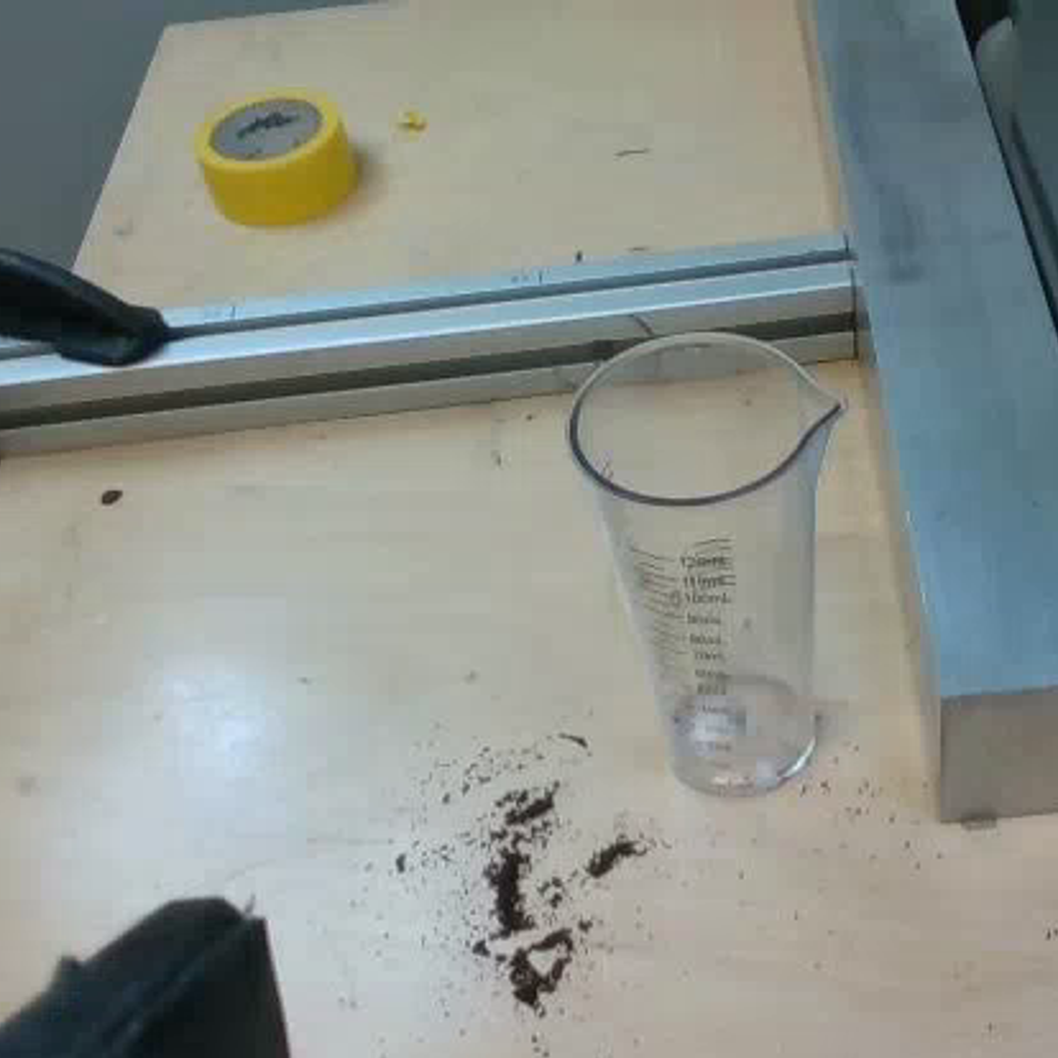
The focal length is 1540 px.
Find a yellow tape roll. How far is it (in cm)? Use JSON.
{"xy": [279, 164], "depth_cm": 57.1}
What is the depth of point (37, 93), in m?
0.792
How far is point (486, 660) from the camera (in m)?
0.436
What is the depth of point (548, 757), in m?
0.412
